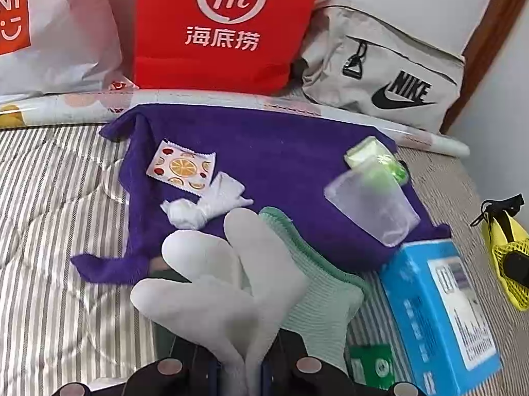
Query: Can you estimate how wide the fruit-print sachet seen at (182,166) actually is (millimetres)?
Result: Close to 66 mm.
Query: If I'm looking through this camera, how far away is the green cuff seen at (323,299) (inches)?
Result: Depth: 5.4 in.
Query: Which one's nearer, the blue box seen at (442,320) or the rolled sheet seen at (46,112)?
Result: The blue box, by the look of it.
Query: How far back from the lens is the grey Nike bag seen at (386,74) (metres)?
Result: Looks like 0.411 m.
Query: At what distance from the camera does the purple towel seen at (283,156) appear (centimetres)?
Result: The depth is 37.8 cm.
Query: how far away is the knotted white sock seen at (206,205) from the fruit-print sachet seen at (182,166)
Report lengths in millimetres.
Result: The distance is about 62 mm.
